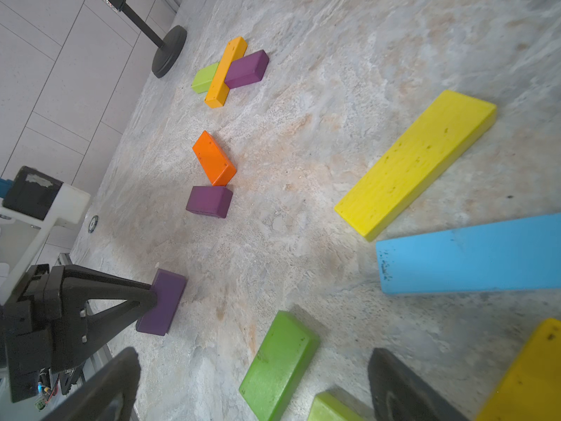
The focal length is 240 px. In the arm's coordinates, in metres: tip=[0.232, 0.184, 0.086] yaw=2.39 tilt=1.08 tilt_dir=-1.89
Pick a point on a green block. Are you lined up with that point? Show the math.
Green block: pixel (290, 342)
Spot straight below the gripper: (330, 355)
Gap right in the image ≈ -0.022 m
Gap up in the image ≈ 0.007 m
Image right, in the arm's axes = (cos(yaw), sin(yaw)) = (cos(2.39), sin(2.39)) = (-0.731, 0.683)
Image up, in the arm's axes = (-sin(yaw), cos(yaw)) = (-0.683, -0.731)
Move = gap right * image right + gap up * image up = -0.022 * (-0.731, 0.683) + 0.007 * (-0.683, -0.731) = (0.011, -0.020) m
New position = tip + move = (0.232, 0.184) + (0.011, -0.020) = (0.243, 0.164) m
Length of the move = sqrt(0.011^2 + (-0.020)^2) = 0.023 m
Lined up (within 0.02 m)? 0.023 >= 0.02, so no
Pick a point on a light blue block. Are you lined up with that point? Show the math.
Light blue block: pixel (438, 264)
Spot straight below the gripper: (330, 355)
Gap right in the image ≈ 0.068 m
Gap up in the image ≈ 0.040 m
Image right, in the arm's axes = (cos(yaw), sin(yaw)) = (cos(2.39), sin(2.39)) = (-0.731, 0.683)
Image up, in the arm's axes = (-sin(yaw), cos(yaw)) = (-0.683, -0.731)
Move = gap right * image right + gap up * image up = 0.068 * (-0.731, 0.683) + 0.040 * (-0.683, -0.731) = (-0.077, 0.017) m
New position = tip + move = (0.232, 0.184) + (-0.077, 0.017) = (0.155, 0.201) m
Length of the move = sqrt((-0.077)^2 + 0.017^2) = 0.079 m
Lined up (within 0.02 m)? 0.079 >= 0.02, so no
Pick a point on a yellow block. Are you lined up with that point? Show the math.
Yellow block: pixel (459, 116)
Spot straight below the gripper: (330, 355)
Gap right in the image ≈ 0.098 m
Gap up in the image ≈ 0.113 m
Image right, in the arm's axes = (cos(yaw), sin(yaw)) = (cos(2.39), sin(2.39)) = (-0.731, 0.683)
Image up, in the arm's axes = (-sin(yaw), cos(yaw)) = (-0.683, -0.731)
Move = gap right * image right + gap up * image up = 0.098 * (-0.731, 0.683) + 0.113 * (-0.683, -0.731) = (-0.149, -0.016) m
New position = tip + move = (0.232, 0.184) + (-0.149, -0.016) = (0.083, 0.168) m
Length of the move = sqrt((-0.149)^2 + (-0.016)^2) = 0.150 m
Lined up (within 0.02 m)? 0.150 >= 0.02, so no
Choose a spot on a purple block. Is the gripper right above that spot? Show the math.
Purple block: pixel (248, 67)
Spot straight below the gripper: (330, 355)
Gap right in the image ≈ -0.052 m
Gap up in the image ≈ 0.290 m
Image right, in the arm's axes = (cos(yaw), sin(yaw)) = (cos(2.39), sin(2.39)) = (-0.731, 0.683)
Image up, in the arm's axes = (-sin(yaw), cos(yaw)) = (-0.683, -0.731)
Move = gap right * image right + gap up * image up = -0.052 * (-0.731, 0.683) + 0.290 * (-0.683, -0.731) = (-0.160, -0.248) m
New position = tip + move = (0.232, 0.184) + (-0.160, -0.248) = (0.072, -0.064) m
Length of the move = sqrt((-0.160)^2 + (-0.248)^2) = 0.295 m
Lined up (within 0.02 m)? 0.295 >= 0.02, so no
